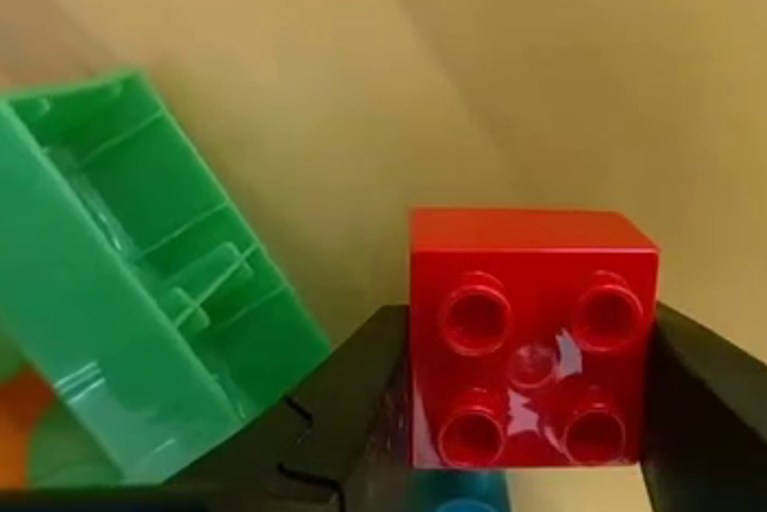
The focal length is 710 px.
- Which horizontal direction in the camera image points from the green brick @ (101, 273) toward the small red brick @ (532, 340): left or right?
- right
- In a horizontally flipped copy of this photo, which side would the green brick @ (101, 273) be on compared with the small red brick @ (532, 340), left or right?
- right
